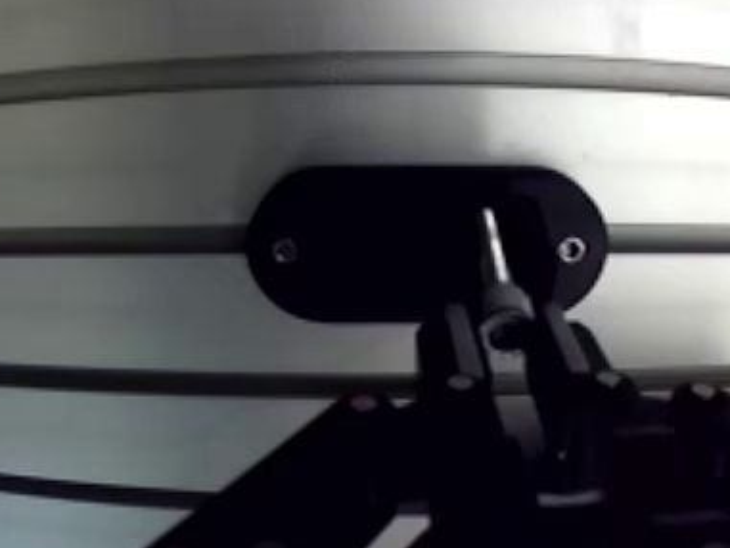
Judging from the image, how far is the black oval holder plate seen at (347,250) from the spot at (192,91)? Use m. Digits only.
0.064

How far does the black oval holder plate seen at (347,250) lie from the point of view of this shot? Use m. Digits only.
0.208

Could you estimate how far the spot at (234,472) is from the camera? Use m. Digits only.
0.250

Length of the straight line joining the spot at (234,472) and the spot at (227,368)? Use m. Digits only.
0.042

